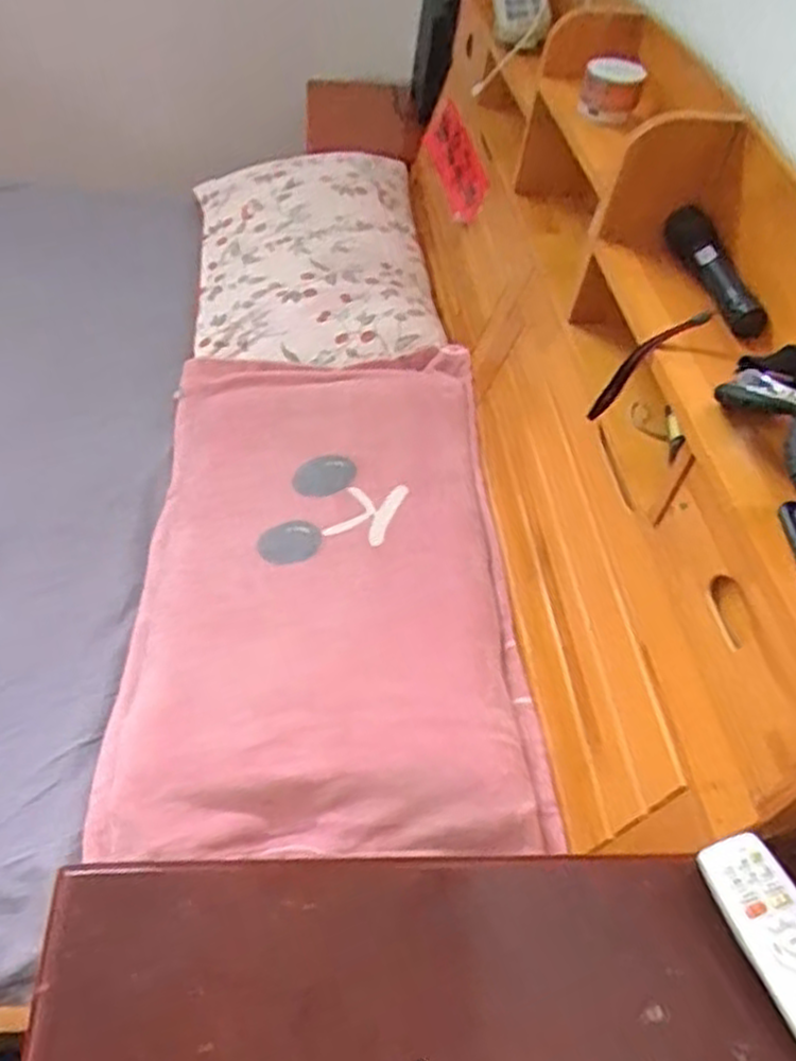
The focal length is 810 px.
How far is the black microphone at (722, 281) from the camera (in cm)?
79.1
